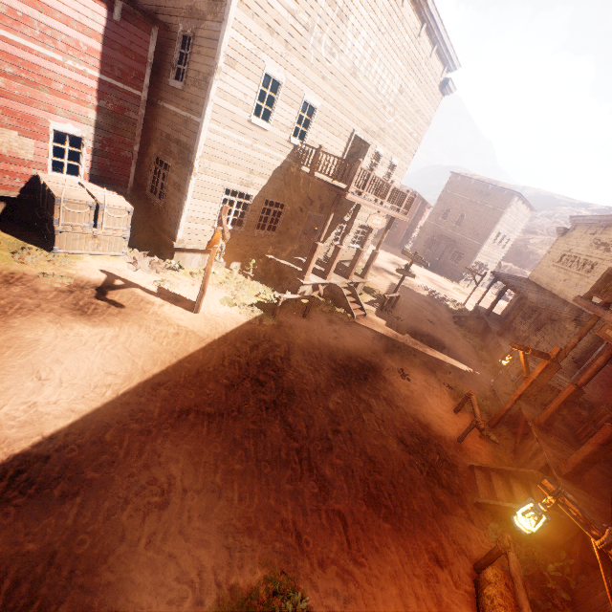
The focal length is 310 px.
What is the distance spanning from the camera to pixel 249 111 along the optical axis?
33.4 ft

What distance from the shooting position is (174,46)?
10.0m

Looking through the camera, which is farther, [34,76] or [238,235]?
[238,235]

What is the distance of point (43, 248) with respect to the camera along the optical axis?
922 centimetres

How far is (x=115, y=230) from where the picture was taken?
33.0ft

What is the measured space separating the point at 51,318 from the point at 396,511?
8472 mm

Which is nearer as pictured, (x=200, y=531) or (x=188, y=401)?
(x=200, y=531)

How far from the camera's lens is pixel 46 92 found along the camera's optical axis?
8.76m

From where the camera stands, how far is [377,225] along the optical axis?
13703 mm

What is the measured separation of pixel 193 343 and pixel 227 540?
470cm

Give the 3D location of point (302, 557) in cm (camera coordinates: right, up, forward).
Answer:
(-5, -386, 468)

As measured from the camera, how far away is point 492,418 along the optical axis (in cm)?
1011

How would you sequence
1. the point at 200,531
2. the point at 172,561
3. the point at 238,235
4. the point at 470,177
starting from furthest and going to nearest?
the point at 470,177 > the point at 238,235 > the point at 200,531 > the point at 172,561

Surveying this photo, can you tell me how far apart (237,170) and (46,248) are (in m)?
6.51

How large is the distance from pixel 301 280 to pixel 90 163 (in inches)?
331

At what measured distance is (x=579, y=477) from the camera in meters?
7.41

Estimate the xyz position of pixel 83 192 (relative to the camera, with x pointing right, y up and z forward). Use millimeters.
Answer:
(-6891, 3512, 9484)

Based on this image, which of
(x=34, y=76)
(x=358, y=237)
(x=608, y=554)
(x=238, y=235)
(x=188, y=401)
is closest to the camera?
(x=608, y=554)

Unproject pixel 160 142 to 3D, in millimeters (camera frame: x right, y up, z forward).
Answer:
(-5250, 5869, 11016)

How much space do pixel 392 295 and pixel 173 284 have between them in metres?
11.3

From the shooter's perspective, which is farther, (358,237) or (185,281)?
(358,237)

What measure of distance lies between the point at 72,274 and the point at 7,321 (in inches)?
102

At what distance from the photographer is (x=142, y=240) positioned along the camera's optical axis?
12.2 m
